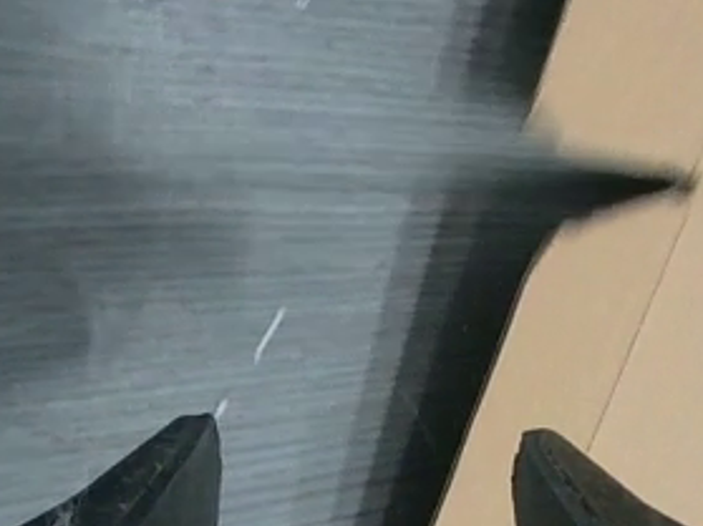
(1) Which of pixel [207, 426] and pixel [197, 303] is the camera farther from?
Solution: pixel [197, 303]
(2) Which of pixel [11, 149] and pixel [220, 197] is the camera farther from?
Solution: pixel [220, 197]
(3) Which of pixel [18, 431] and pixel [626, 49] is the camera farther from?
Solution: pixel [626, 49]
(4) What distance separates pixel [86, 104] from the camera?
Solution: 14.6 centimeters
